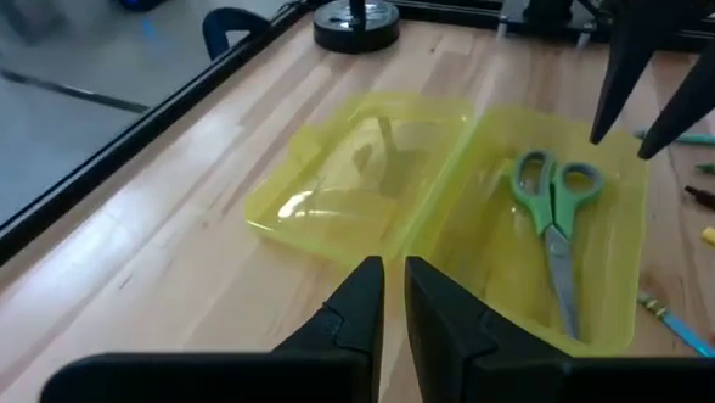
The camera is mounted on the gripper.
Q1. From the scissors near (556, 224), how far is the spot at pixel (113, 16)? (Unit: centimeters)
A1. 354.4 centimeters

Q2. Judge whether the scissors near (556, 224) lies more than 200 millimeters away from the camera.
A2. yes

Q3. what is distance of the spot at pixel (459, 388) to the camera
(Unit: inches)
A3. 2.6 inches

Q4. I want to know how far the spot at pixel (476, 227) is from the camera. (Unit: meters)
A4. 0.319 meters

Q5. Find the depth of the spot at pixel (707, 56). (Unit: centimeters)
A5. 19.6 centimeters

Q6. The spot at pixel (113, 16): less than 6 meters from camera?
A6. yes

